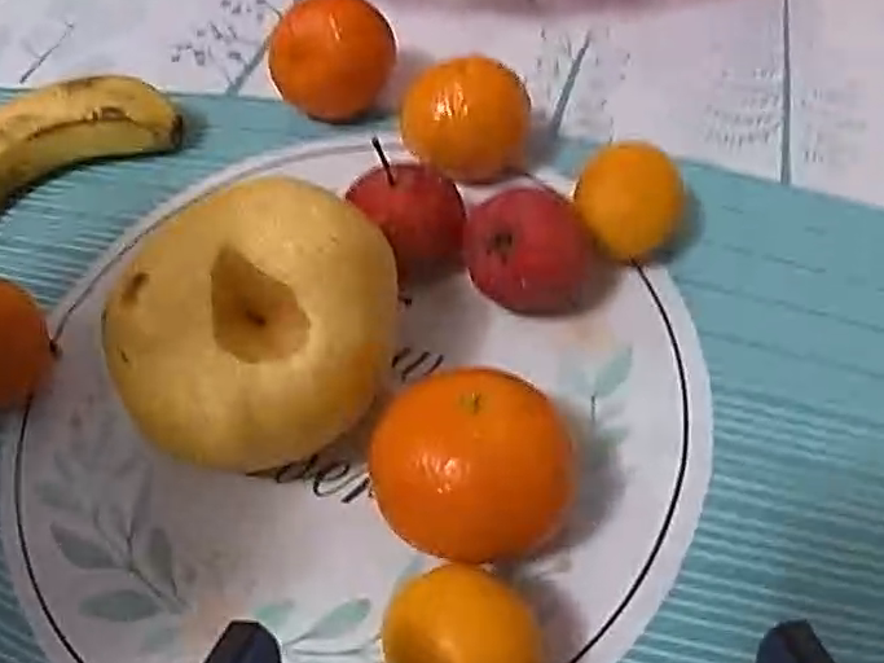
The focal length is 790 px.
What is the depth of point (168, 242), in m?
0.161
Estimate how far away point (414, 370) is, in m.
0.212
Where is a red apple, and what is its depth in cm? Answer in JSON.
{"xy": [526, 240], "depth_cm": 19.7}
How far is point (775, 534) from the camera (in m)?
0.187
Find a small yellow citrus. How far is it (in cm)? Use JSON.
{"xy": [633, 198], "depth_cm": 20.8}
